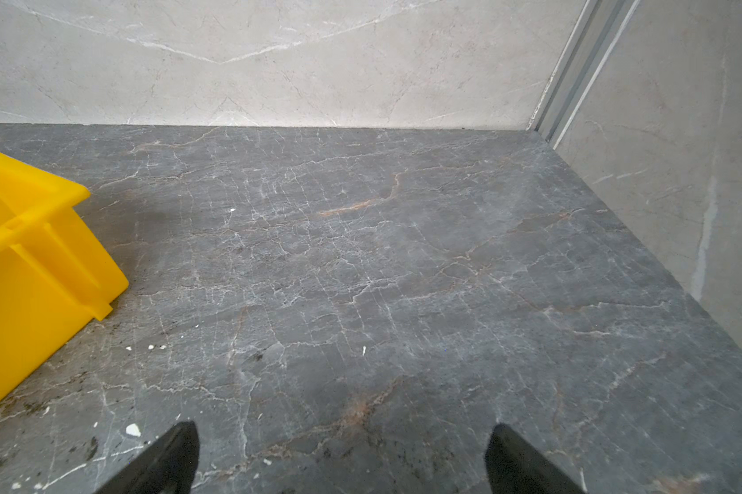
Q: how far left right up down to get on the bin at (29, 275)
Roughly is fine. Spell it out.
A: Left one hundred sixty-three millimetres, up thirteen millimetres.
Q: How far forward, along the gripper's axis, is the bin from the tips of the jaws? Roughly is fine. Spell it out.
A: Seventy-five millimetres.
